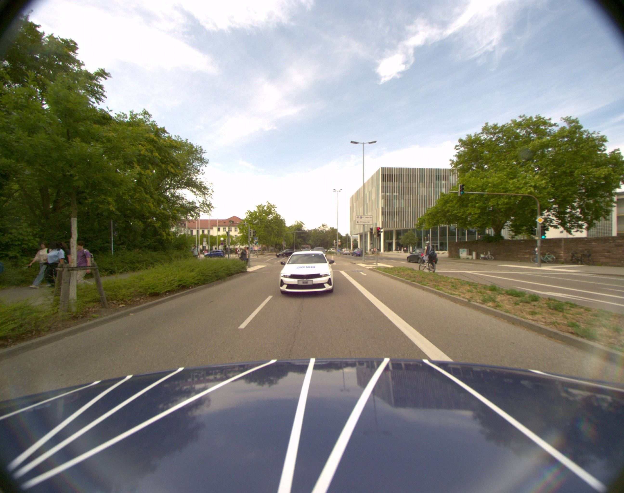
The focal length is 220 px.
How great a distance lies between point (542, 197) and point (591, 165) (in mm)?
7544

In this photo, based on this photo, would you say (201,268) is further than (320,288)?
Yes

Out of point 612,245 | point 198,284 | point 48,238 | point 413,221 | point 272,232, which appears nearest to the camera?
point 198,284

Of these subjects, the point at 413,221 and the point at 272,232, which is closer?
the point at 272,232

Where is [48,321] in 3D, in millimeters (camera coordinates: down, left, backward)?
(1296, 4707, -3901)

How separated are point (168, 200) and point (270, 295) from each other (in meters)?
27.8

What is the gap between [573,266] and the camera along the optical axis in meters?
17.6

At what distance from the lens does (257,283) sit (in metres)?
10.6

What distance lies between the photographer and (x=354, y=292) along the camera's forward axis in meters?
7.92

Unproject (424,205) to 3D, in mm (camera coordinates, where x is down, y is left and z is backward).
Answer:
(-14454, -36856, -72323)

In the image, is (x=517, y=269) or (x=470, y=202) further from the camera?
(x=470, y=202)

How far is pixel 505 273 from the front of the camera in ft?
46.0

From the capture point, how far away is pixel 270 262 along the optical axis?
27494mm

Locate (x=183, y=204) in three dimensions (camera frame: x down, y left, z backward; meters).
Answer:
(-5.52, 16.29, -27.59)

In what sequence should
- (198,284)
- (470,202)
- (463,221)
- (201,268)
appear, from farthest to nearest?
1. (463,221)
2. (470,202)
3. (201,268)
4. (198,284)

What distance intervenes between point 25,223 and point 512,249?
3646 centimetres

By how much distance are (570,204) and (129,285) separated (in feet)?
124

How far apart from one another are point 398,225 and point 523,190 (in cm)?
5492

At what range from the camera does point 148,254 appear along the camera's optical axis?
1519 cm

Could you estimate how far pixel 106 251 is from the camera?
42.2ft

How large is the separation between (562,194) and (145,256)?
34.7 meters

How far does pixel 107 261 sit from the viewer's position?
11.9 m

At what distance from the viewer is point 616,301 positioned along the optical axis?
669cm
